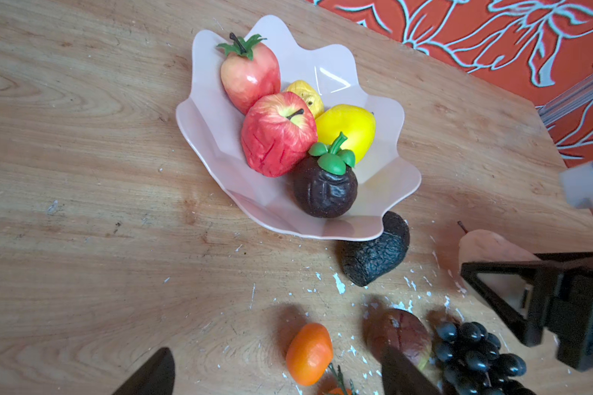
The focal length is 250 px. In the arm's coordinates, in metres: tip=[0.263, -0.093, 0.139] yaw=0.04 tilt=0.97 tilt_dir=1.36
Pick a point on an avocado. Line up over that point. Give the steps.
Avocado: pixel (371, 257)
Going straight down, the gripper lands at: (220, 354)
Gap right in the picture ≈ 0.128 m
Gap up in the picture ≈ 0.076 m
Picture right, in the arm's axes = (cos(yaw), sin(yaw)) = (cos(0.04), sin(0.04)) = (0.999, 0.040)
Picture up, in the arm's axes = (-sin(yaw), cos(yaw)) = (-0.040, 0.999)
Move = gap right × picture right + gap up × picture up = 0.128 × (0.999, 0.040) + 0.076 × (-0.040, 0.999) = (0.125, 0.081) m
Target = tip + move = (0.263, -0.093) + (0.125, 0.081) = (0.388, -0.012) m
Distance to move = √(0.125² + 0.081²) = 0.149 m
Lined up to begin with (within 0.02 m)? 0.149 ≥ 0.02, so no
